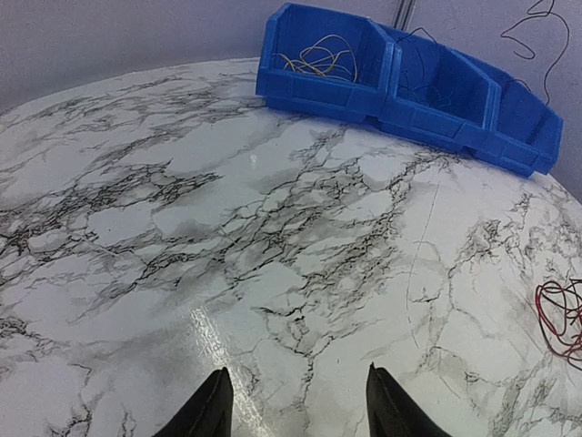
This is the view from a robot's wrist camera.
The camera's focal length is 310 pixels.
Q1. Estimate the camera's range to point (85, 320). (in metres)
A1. 0.160

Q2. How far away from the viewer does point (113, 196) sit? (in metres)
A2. 0.234

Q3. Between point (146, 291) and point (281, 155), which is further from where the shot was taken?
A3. point (281, 155)

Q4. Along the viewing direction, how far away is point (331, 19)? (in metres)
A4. 0.446

